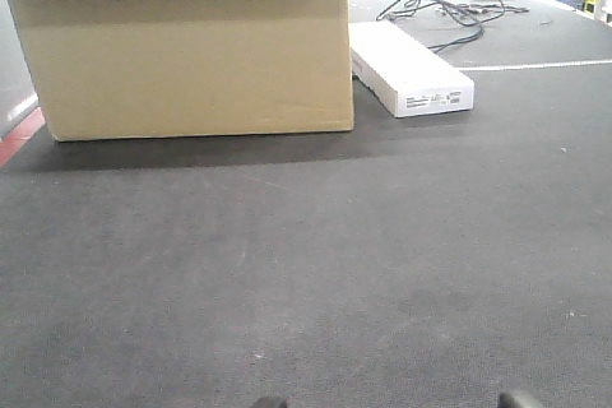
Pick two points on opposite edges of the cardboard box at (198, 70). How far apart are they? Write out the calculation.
Actual size ~ 45.1 cm
Edges: (29, 70), (349, 70)
Size in the image = 349 - 29 = 320 px
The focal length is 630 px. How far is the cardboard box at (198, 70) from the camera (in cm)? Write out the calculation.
Distance = focal length * actual size / size in the image = 630 * 45.1 / 320 = 88.8 cm
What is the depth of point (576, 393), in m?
0.483
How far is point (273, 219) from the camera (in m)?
0.742
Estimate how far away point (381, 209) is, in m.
0.761
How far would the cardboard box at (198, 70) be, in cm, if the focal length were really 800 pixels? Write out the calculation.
Distance = focal length * actual size / size in the image = 800 * 45.1 / 320 = 112.8 cm
